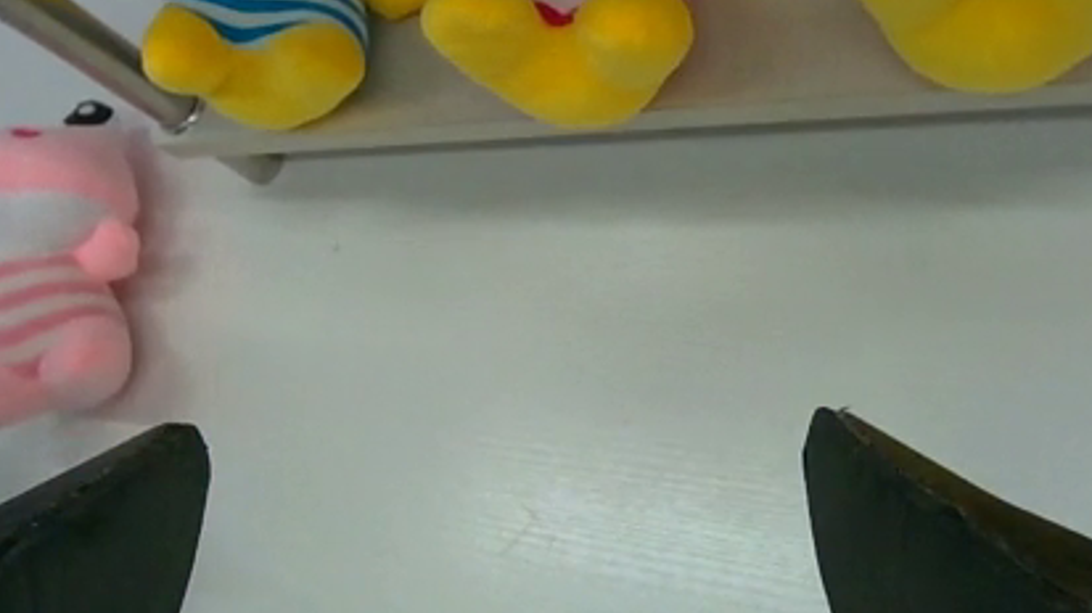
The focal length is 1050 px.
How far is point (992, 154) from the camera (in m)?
0.404
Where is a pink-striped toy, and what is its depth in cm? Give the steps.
Location: (43, 199)
Opposite edges: (21, 128), (21, 418)
Span in pixels = 418 - 128 = 290 px
Actual span ≈ 15.6 cm
Distance = focal length · actual span / span in pixels = 1050 · 15.6 / 290 = 56.5 cm
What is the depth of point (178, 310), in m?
0.575
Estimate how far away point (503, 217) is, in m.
0.498
